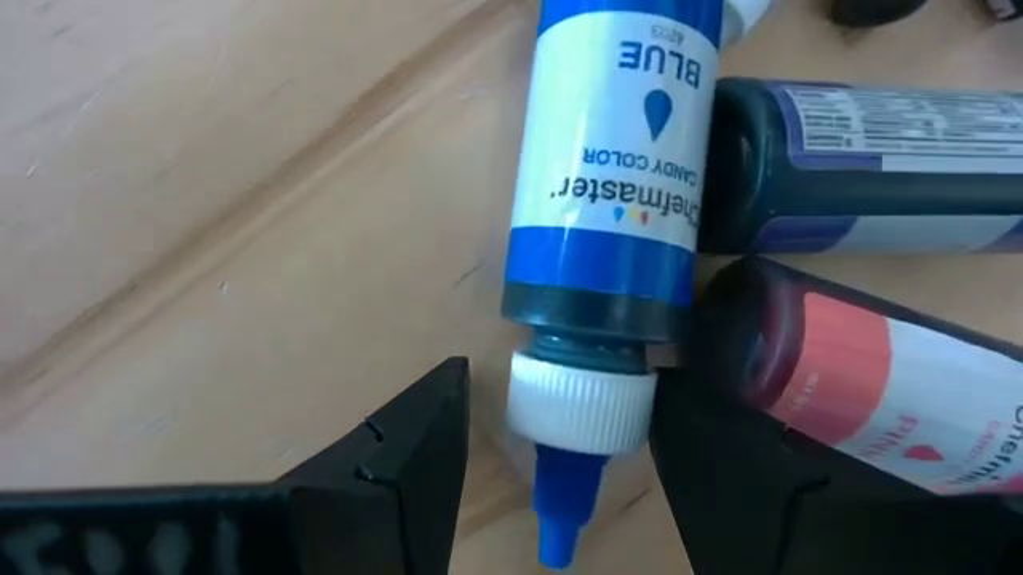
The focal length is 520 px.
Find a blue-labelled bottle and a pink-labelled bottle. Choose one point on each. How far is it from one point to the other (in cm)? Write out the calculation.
Blue-labelled bottle: pixel (616, 176), depth ~ 8.4 cm
Pink-labelled bottle: pixel (865, 392), depth ~ 9.2 cm
Difference in the image plane ~ 5.9 cm
Depth difference = 9.2 - 8.4 = 0.8 cm
Total distance = sqrt(difference in the image plane**2 + depth difference**2) = sqrt(5.9**2 + 0.8**2) = 6.0 cm
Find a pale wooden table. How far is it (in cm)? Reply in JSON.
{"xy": [210, 208], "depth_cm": 10.4}
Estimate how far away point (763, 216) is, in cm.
9.3
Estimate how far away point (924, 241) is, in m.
0.102
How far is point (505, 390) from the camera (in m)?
0.114
